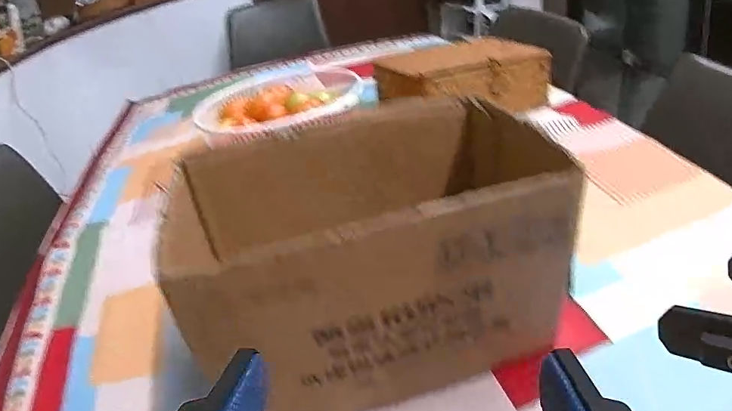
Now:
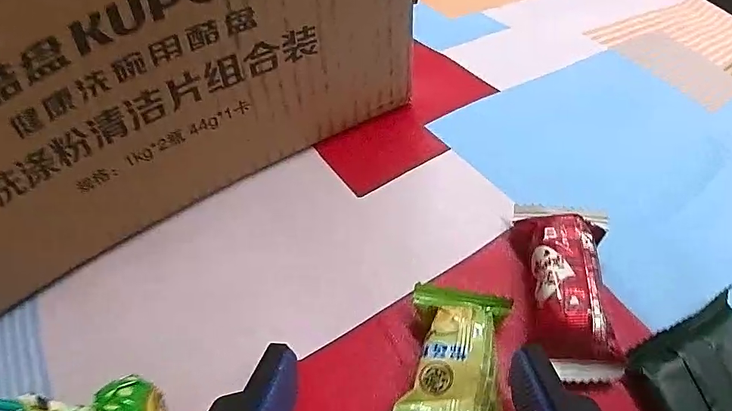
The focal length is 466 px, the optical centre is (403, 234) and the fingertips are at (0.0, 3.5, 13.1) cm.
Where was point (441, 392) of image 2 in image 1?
out of view
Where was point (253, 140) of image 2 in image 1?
[458, 366]
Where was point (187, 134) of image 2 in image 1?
[425, 363]
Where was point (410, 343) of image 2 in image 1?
out of view
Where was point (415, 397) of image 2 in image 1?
out of view
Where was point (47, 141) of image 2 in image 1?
[347, 362]
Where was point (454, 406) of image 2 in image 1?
out of view
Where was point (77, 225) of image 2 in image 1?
[341, 401]
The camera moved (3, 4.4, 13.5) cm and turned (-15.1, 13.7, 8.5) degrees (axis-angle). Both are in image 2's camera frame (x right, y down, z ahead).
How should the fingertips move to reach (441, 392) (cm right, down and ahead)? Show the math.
Match in image 1: out of view, so can't triangulate
Depth ≈ 12.3 cm
Right of the camera ≈ 1.1 cm
Down from the camera ≈ 4.4 cm
From the fingertips = (right, down, depth) − fingertips = (1.1, 4.4, 12.3) − (0.0, 3.5, 13.1) = (1.1, 0.9, -0.8) cm
Between the fingers? yes
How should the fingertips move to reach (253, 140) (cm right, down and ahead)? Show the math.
Match in image 1: (458, 366)
Lens distortion: too large to triangulate
Depth ≈ 17.6 cm
Right of the camera ≈ -6.0 cm
Down from the camera ≈ -3.7 cm
From the fingertips = (right, down, depth) − fingertips = (-6.0, -3.7, 17.6) − (0.0, 3.5, 13.1) = (-6.0, -7.2, 4.5) cm
Between the fingers? no
